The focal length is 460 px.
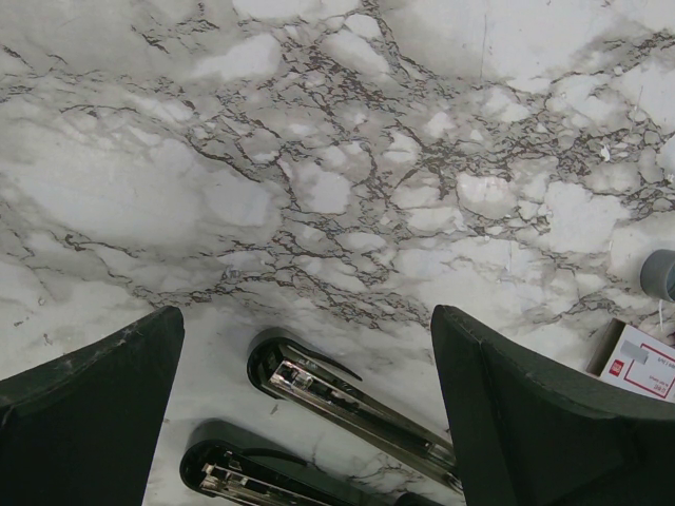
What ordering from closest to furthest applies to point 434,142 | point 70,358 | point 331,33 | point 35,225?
point 70,358, point 35,225, point 331,33, point 434,142

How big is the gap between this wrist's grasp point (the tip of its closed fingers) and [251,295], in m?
0.085

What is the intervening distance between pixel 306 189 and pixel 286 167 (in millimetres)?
15

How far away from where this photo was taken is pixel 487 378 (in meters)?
0.100

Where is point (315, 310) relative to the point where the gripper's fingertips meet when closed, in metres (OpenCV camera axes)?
(-0.002, 0.009, 0.089)

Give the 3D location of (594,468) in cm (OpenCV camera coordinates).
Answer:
(3.5, 3.0, 6.2)

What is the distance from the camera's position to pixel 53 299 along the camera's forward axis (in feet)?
0.662

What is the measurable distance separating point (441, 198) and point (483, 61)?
74 millimetres

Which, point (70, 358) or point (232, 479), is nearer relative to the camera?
point (70, 358)

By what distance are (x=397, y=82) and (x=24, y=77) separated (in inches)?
6.50

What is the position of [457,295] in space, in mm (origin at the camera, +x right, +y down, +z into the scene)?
(68, 24, 260)

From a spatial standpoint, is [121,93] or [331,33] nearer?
[121,93]

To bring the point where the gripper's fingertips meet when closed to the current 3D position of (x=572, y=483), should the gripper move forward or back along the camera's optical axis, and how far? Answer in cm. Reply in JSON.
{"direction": "back", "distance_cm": 8.1}

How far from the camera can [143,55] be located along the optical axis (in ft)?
0.642

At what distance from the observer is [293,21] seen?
0.691 ft

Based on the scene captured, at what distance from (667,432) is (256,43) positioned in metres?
0.209

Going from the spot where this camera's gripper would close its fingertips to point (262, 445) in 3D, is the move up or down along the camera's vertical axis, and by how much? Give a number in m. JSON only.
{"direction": "down", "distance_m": 0.079}

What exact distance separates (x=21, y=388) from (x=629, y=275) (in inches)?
12.82

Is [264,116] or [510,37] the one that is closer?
[264,116]

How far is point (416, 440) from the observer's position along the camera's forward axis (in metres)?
0.241

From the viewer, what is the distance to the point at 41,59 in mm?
185

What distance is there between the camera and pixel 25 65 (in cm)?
18.4

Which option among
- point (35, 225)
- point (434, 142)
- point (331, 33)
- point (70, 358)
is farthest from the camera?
point (434, 142)

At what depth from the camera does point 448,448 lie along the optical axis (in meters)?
0.248

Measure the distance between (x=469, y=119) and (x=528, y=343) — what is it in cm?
14.0

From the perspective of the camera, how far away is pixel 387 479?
0.882 feet

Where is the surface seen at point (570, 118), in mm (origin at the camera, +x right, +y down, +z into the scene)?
(133, -77, 262)
